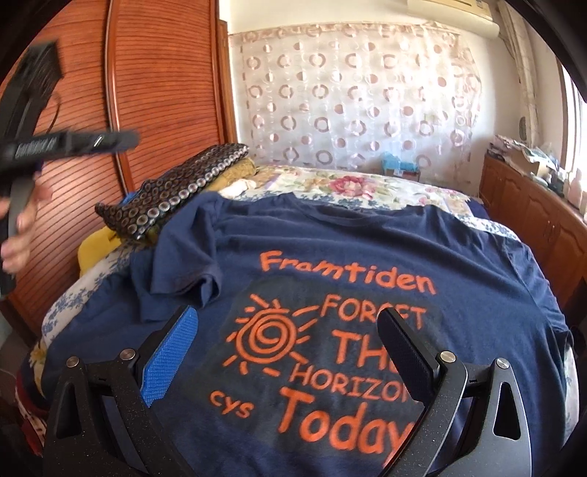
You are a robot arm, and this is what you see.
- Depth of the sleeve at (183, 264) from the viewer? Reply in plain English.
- It's about 9.8 inches away.
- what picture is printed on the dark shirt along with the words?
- there's an orange sun with a spiral in the middle and rays around it.
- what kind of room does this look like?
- it looks like a bedroom, with clothing spread out on a bed.
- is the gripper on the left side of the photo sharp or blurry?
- it's blurry, while most of the rest of the photo is fairly clear.
